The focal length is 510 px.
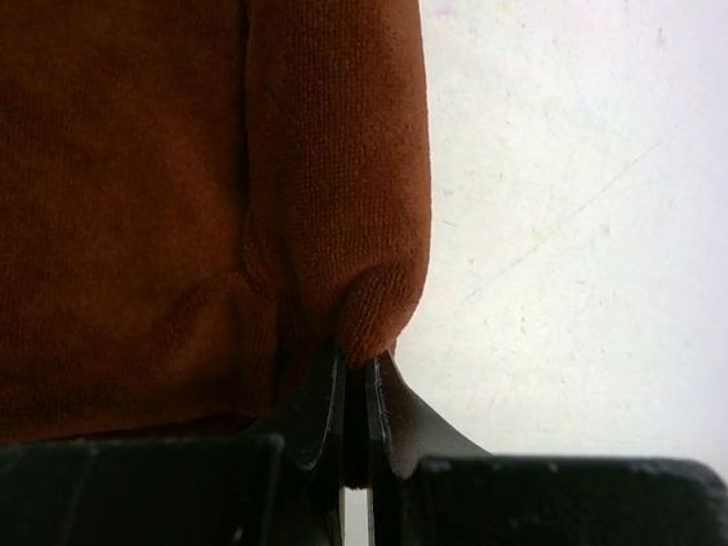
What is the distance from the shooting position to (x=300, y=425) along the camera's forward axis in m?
0.085

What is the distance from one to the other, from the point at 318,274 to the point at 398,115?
0.047 metres

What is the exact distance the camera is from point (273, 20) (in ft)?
0.450

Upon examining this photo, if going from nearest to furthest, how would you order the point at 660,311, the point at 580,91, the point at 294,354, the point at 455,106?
the point at 294,354
the point at 455,106
the point at 580,91
the point at 660,311

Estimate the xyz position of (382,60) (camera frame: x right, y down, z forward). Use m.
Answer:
(0.005, -0.056, 0.134)

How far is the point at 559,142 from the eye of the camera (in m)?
0.253

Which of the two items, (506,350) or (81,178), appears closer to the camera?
(81,178)

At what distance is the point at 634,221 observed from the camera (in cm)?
29.5

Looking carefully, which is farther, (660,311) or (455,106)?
(660,311)

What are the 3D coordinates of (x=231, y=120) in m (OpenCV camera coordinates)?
(-0.038, -0.044, 0.148)

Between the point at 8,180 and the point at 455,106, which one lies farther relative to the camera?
the point at 455,106

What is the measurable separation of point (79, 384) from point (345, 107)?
0.322 ft

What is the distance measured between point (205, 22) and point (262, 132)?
36 mm

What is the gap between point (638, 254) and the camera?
0.299 meters

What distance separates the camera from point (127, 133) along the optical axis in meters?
0.132

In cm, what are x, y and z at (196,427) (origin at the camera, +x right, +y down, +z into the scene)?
(-4.9, 4.5, 14.6)

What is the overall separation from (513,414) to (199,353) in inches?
6.29

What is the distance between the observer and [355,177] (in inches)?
5.19

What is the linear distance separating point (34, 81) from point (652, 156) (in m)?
0.312

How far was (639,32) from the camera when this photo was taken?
11.47 inches

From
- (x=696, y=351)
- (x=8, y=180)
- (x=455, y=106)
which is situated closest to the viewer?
(x=8, y=180)

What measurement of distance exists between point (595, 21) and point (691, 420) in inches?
10.64

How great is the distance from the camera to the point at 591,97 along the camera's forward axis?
267mm
